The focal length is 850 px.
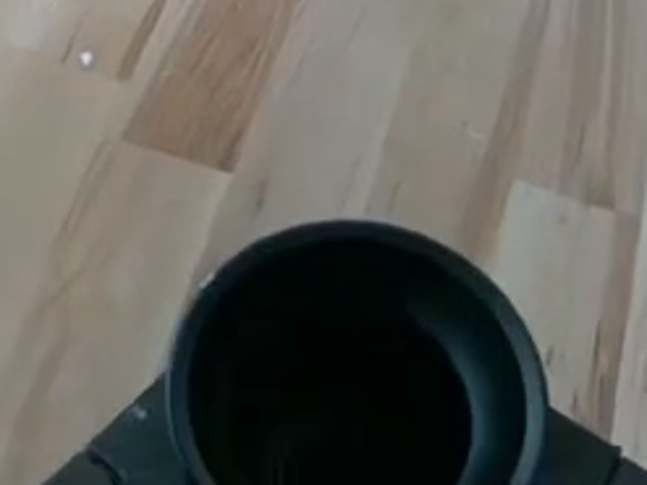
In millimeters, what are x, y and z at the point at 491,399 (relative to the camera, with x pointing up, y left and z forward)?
(-15, -16, 84)

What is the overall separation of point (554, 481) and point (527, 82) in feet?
0.831

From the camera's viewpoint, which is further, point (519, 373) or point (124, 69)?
point (124, 69)

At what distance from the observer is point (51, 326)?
0.802ft

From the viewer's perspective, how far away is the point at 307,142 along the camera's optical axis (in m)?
0.285

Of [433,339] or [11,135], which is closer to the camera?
[433,339]

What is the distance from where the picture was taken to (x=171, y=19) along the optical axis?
29.7 centimetres

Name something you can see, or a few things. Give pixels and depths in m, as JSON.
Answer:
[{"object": "black round-cupped candle stick holder", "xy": [357, 399], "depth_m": 0.106}]

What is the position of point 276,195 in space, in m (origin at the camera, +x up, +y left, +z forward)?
(0.015, 0.016, 0.274)

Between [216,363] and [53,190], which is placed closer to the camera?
[216,363]

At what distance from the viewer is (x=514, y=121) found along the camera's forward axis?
0.986 ft

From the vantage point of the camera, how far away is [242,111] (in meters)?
0.286

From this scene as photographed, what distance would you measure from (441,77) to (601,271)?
0.281 ft

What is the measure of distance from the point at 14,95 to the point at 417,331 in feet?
0.732

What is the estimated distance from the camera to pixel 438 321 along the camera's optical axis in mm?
89

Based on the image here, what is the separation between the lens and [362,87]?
11.70 inches

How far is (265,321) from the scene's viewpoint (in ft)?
0.295

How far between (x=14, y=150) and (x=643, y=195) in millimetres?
209
